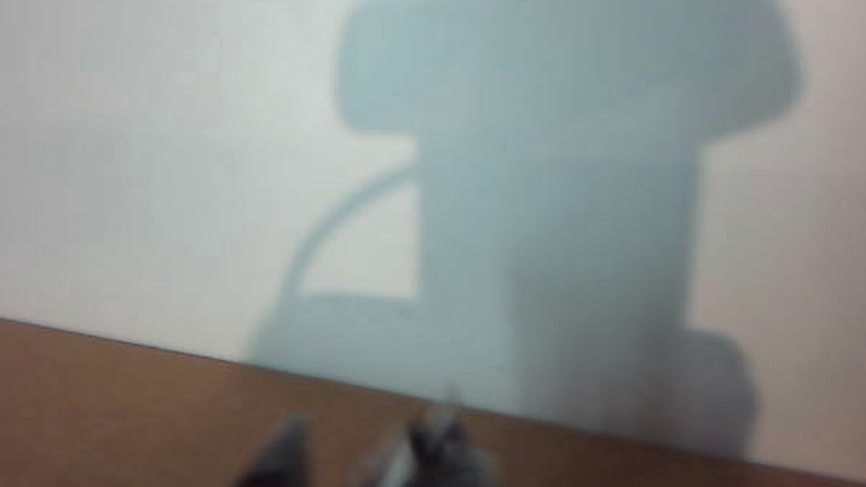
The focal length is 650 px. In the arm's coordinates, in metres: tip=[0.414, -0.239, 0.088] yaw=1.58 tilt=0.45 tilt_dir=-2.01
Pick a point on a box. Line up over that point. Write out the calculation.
Box: at (110, 421)
Going straight down, the gripper lands at: (494, 287)
Offset right in the picture ≈ -0.078 m
Offset up in the picture ≈ -0.036 m
Picture right, in the arm's axes = (cos(yaw), sin(yaw)) = (cos(1.58), sin(1.58)) = (-0.009, 1.000)
Picture up, in the arm's axes = (-sin(yaw), cos(yaw)) = (-1.000, -0.009)
Move = offset right × picture right + offset up × picture up = -0.078 × (-0.009, 1.000) + (-0.036) × (-1.000, -0.009) = (0.037, -0.078) m
Target = tip + move = (0.414, -0.239) + (0.037, -0.078) = (0.451, -0.317) m
Distance to move = √(0.037² + (-0.078)²) = 0.086 m
Lined up to begin with (within 0.02 m)? 0.086 ≥ 0.02, so no
